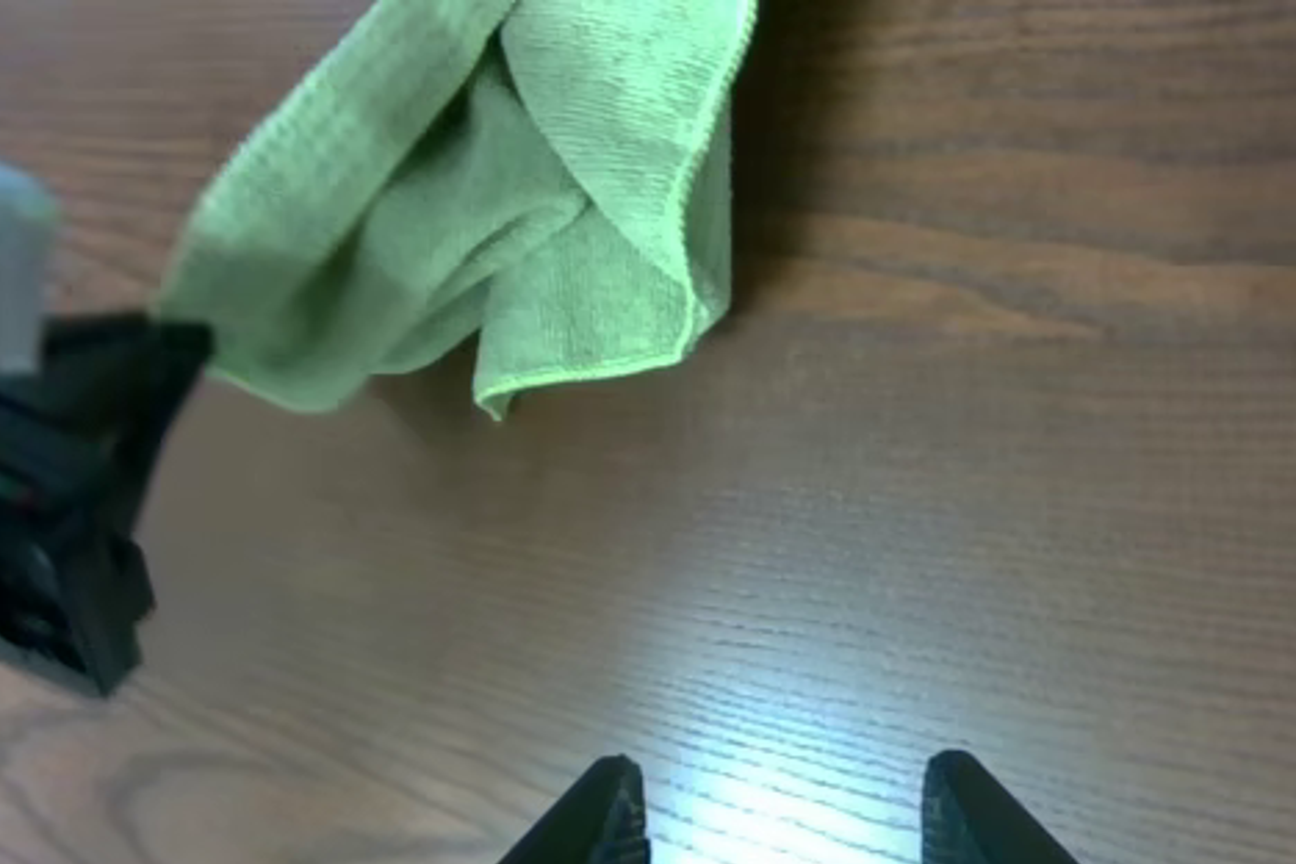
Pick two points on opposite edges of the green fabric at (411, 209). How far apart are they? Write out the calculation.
True size ≈ 15.3 cm
Opposite edges: (198, 209), (729, 209)
Apparent size = 729 - 198 = 531 px
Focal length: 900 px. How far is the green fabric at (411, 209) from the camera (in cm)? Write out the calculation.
Distance = focal length × true size / apparent size = 900 × 15.3 / 531 = 25.9 cm
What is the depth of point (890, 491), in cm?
25.8
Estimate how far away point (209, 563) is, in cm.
36.5
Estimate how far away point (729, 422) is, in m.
0.278
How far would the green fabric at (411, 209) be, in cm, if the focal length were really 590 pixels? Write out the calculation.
Distance = focal length × true size / apparent size = 590 × 15.3 / 531 = 17.0 cm
